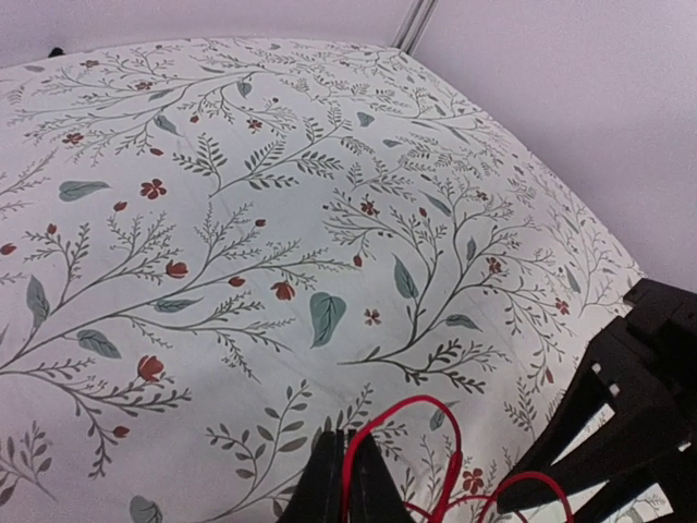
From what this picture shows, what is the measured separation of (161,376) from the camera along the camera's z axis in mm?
138

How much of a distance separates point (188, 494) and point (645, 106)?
2.060 feet

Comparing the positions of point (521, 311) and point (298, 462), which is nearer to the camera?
point (298, 462)

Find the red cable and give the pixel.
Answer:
(417, 399)

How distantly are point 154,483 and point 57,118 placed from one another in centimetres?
25.0

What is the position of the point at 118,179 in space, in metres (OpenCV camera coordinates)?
(-0.136, -0.047, 0.192)

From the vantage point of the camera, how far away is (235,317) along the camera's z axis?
6.63 inches

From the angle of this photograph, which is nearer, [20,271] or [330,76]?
[20,271]

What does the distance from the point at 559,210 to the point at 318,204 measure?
0.31 m

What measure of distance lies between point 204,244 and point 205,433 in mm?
98

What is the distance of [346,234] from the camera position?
231 millimetres

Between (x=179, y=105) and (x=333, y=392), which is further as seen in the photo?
(x=179, y=105)

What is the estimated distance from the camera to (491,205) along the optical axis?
32.7cm

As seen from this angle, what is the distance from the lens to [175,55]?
1.010 feet

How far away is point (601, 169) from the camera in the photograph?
0.46 meters

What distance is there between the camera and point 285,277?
0.636 ft

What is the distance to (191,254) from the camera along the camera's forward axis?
0.18 meters

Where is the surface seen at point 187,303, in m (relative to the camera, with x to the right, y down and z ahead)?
(-0.074, 0.022, 0.163)
